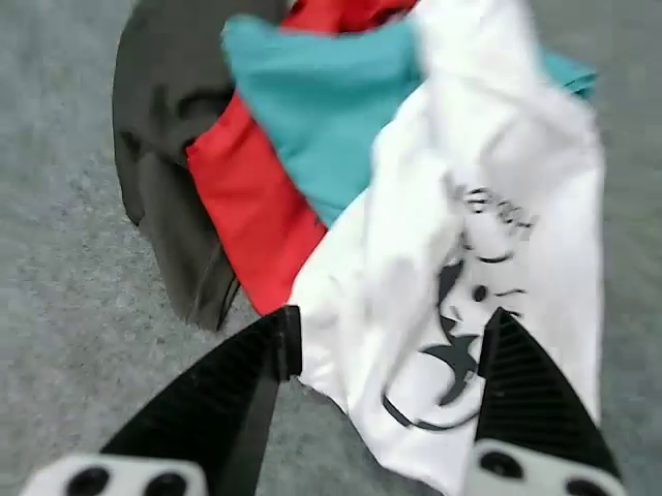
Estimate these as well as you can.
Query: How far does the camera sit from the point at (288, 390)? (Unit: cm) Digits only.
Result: 28
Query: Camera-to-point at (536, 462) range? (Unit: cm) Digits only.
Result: 7
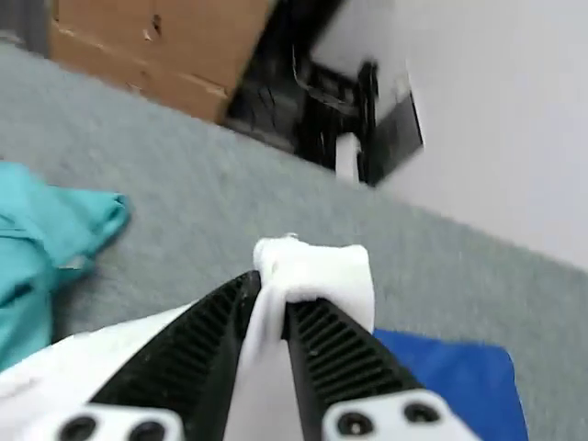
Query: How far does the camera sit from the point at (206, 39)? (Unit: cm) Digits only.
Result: 106
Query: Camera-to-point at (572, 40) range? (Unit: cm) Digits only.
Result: 66
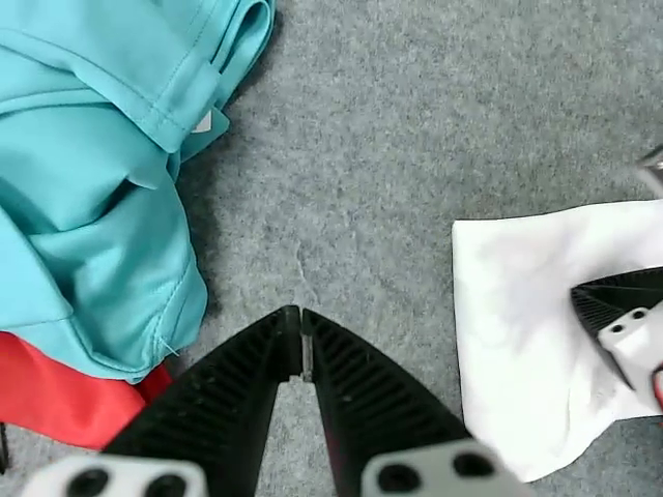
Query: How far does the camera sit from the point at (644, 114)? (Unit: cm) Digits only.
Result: 27
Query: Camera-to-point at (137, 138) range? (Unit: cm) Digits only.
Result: 19
